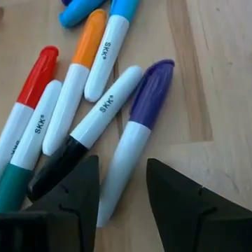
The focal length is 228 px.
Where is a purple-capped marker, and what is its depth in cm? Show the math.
Pixel: (153, 91)
Edges: (98, 226), (164, 60)
Span in pixels = √((164 − 98)² + (226 − 60)²) = 179 px
Physical span ≈ 8.6 cm
Depth = focal length × physical span ÷ span in pixels = 228 × 8.6 ÷ 179 = 11.0 cm
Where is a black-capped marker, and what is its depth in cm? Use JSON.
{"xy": [59, 162], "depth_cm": 11.0}
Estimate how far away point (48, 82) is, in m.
0.128
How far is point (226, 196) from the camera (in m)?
0.099
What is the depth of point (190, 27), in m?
0.125
